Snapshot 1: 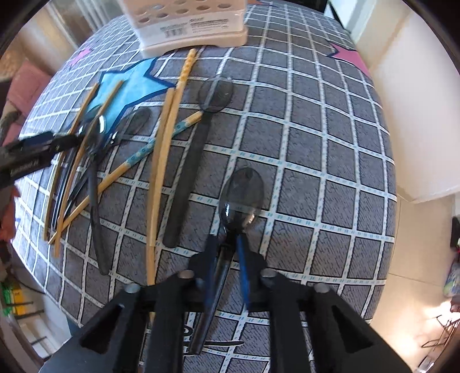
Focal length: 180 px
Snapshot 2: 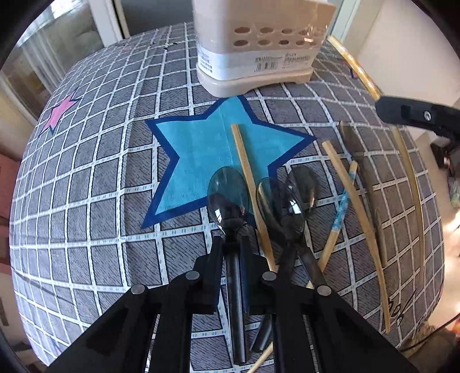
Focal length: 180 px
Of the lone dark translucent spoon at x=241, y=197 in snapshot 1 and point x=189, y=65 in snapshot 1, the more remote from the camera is point x=189, y=65 in snapshot 1.
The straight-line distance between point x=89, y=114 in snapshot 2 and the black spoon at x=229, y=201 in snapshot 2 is 0.240 meters.
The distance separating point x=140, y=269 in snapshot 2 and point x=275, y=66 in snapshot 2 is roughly 0.243 meters.
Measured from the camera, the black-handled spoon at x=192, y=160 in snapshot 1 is 0.135 meters away.
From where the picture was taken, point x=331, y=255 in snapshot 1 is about 0.115 meters away.
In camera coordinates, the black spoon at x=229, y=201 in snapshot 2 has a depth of 0.130 meters.
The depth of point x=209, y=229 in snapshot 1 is 0.124 meters.
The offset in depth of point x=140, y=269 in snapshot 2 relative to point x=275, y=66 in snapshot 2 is -0.038 meters.
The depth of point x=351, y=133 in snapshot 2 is 0.171 meters.
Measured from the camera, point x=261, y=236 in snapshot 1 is 0.121 meters away.
